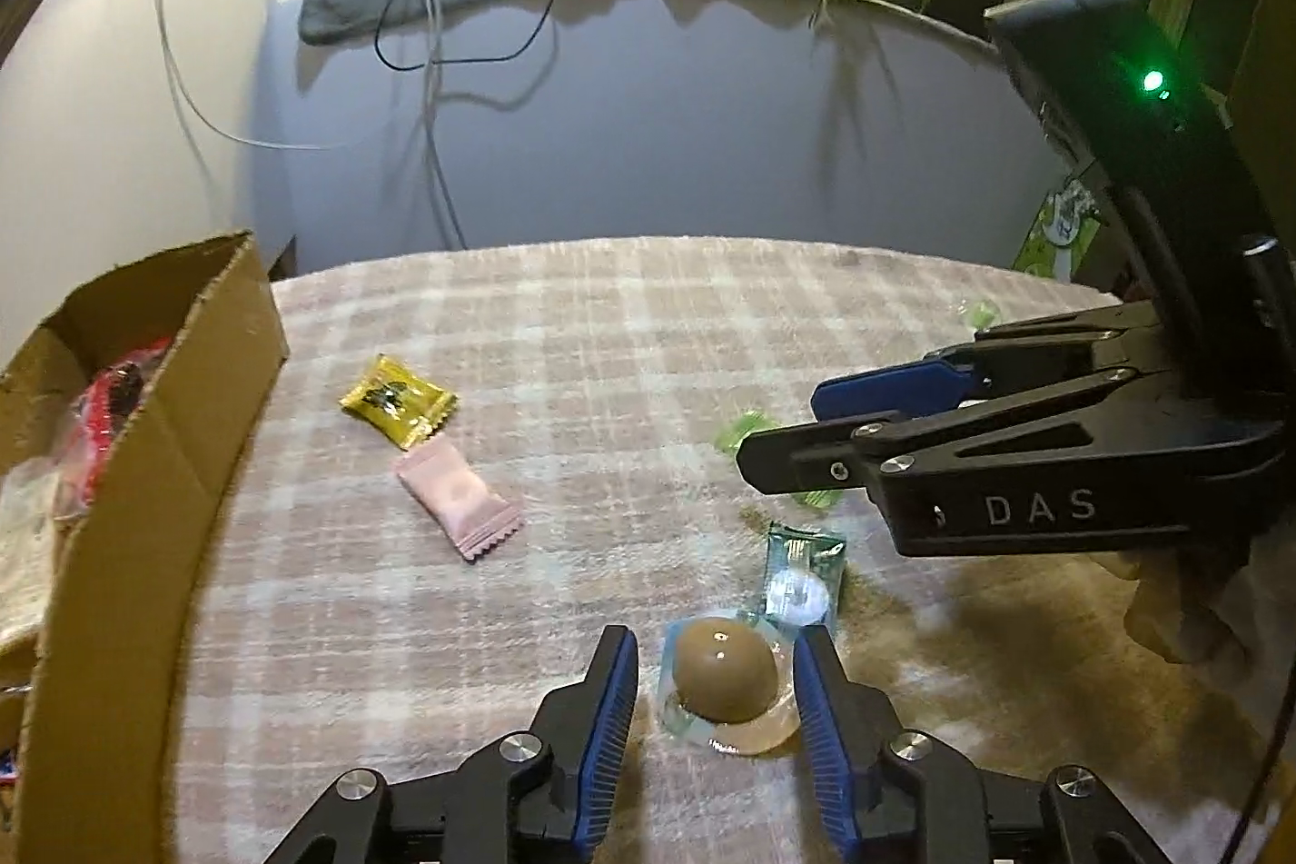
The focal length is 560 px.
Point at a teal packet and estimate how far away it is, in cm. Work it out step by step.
Location: (805, 560)
Edge pixels: (764, 574), (840, 586)
Apparent size = √((840 − 764)² + (586 − 574)²) = 77 px
Physical size ≈ 2.4 cm
Depth = focal length × physical size ÷ apparent size = 560 × 2.4 ÷ 77 = 17.5 cm
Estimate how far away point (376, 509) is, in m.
0.160
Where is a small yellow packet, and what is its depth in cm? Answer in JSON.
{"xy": [396, 400], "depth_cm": 18.1}
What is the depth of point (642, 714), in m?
0.135
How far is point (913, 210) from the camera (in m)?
0.745
